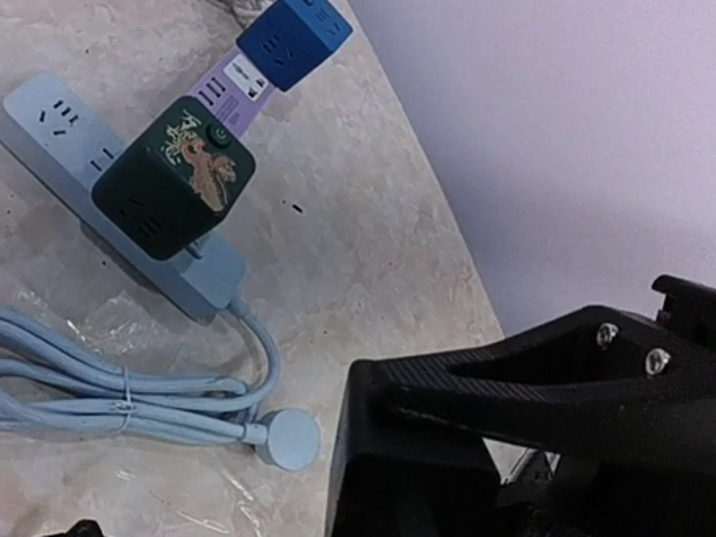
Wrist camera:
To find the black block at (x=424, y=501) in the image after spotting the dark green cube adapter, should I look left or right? Right.
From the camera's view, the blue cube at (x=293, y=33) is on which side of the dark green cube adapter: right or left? Right.
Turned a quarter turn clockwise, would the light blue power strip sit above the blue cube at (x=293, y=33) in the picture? Yes.
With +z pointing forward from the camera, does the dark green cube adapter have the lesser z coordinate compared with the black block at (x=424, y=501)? No.
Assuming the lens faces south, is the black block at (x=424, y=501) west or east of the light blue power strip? West.
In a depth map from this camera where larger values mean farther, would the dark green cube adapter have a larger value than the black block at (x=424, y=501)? Yes.
